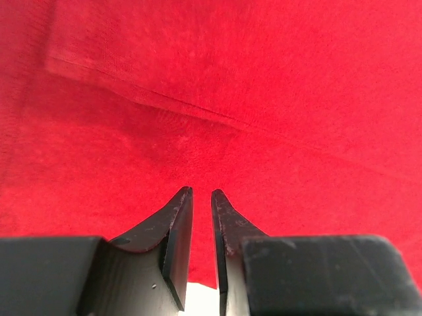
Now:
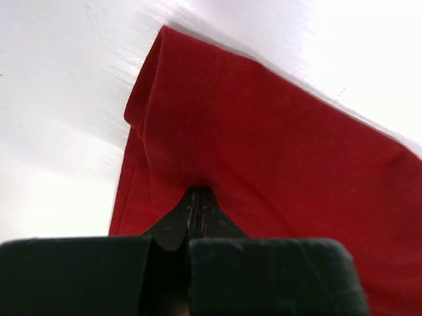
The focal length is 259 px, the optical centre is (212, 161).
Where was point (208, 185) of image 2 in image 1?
moved
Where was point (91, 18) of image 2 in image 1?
out of view
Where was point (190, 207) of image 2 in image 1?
on the gripper
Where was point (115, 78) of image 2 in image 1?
out of view
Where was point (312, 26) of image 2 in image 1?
out of view
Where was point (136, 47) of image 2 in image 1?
out of view
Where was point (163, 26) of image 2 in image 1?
out of view
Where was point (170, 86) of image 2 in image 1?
out of view
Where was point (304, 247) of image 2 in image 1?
on the gripper
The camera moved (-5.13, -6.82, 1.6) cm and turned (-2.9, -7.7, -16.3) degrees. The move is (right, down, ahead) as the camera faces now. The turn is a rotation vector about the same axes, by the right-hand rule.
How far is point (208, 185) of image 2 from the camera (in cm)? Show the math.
In image 1: it moved, so can't triangulate
Estimated depth ≈ 14.4 cm
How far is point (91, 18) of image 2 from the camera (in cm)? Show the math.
In image 1: out of view, so can't triangulate
Estimated depth ≈ 10.8 cm
